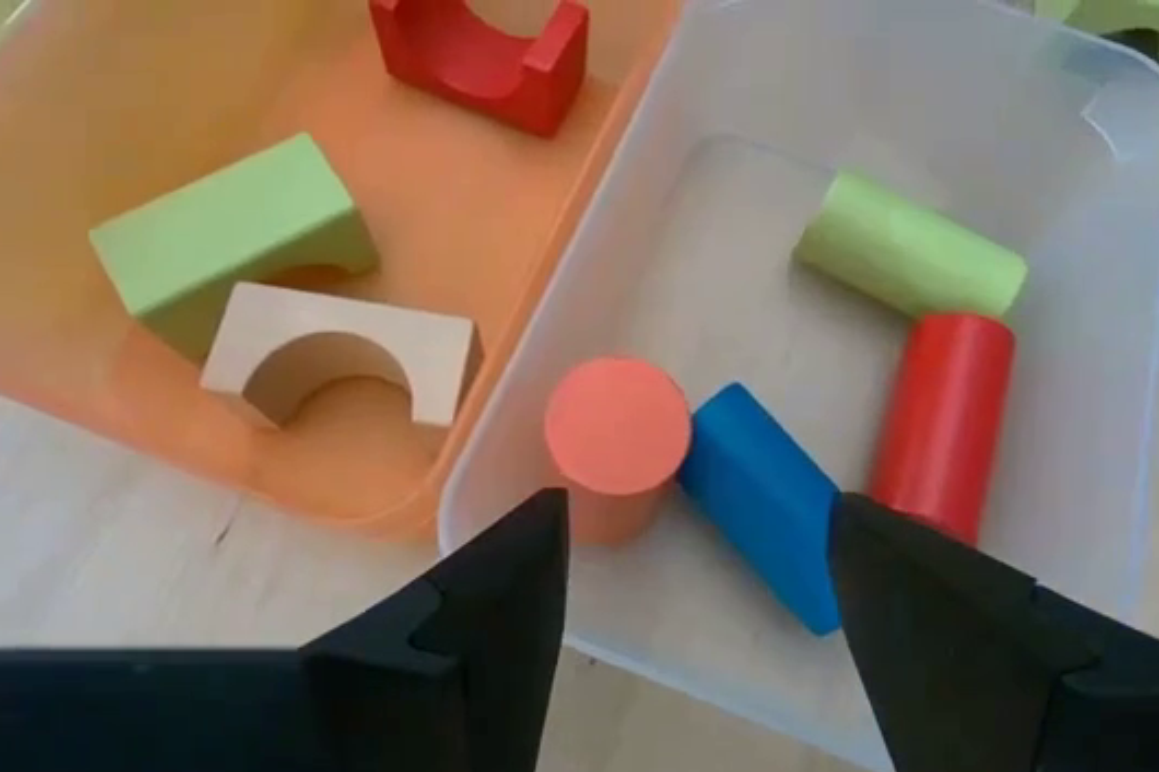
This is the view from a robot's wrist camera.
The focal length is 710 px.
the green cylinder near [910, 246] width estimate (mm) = 30
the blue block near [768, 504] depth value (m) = 0.17
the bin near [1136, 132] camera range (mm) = 179
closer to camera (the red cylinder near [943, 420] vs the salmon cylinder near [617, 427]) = salmon cylinder
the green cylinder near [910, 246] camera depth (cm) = 21
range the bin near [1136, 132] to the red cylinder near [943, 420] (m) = 0.09
